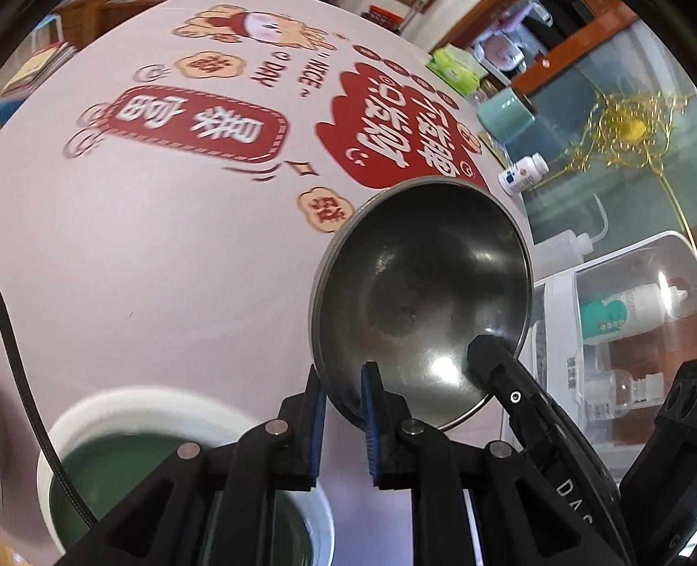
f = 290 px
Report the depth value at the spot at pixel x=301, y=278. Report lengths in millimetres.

225 mm

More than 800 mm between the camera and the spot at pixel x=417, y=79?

no

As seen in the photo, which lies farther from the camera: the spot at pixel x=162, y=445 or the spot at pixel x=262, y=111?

the spot at pixel x=262, y=111

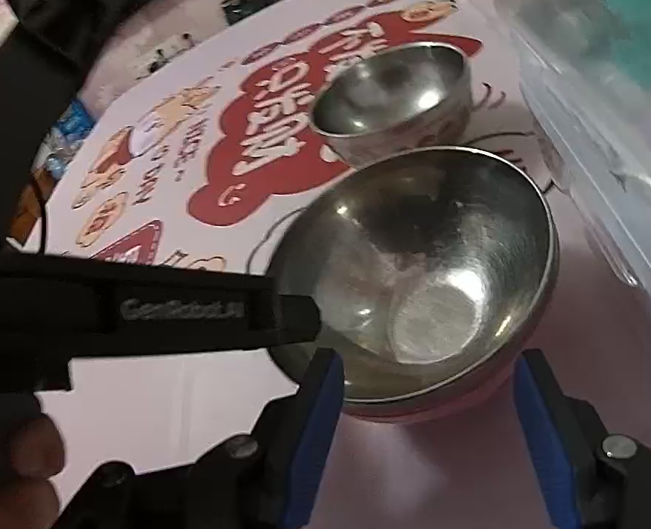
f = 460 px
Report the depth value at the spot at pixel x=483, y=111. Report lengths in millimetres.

304 mm

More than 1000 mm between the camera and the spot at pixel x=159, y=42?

yes

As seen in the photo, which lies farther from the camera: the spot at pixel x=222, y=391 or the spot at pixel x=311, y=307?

the spot at pixel x=222, y=391

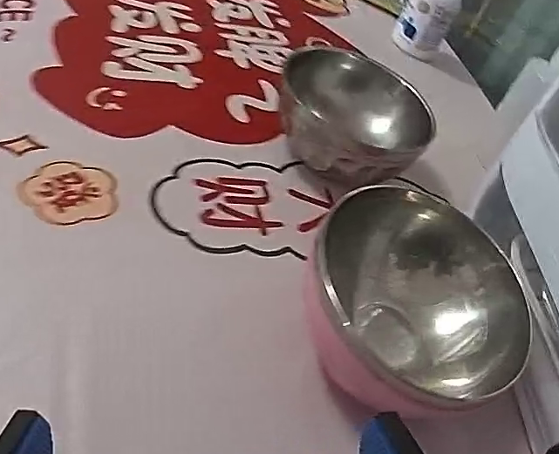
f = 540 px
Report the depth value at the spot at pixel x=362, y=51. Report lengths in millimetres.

515 mm

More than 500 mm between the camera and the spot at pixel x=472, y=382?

no

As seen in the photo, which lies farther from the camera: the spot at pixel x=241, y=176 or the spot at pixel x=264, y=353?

the spot at pixel x=241, y=176

